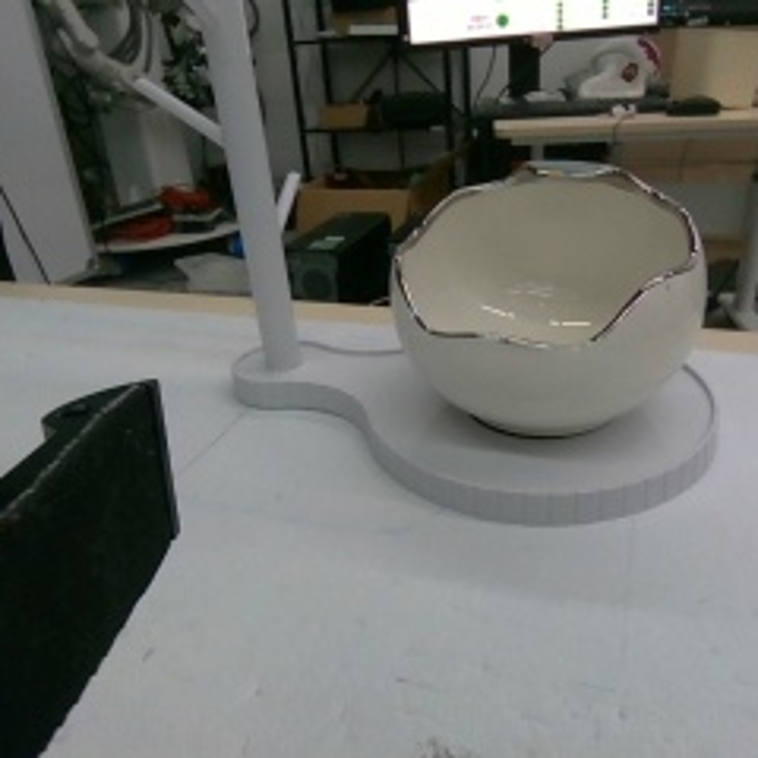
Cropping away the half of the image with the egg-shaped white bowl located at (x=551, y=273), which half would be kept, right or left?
left

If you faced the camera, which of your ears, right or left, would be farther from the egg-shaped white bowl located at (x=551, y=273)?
right

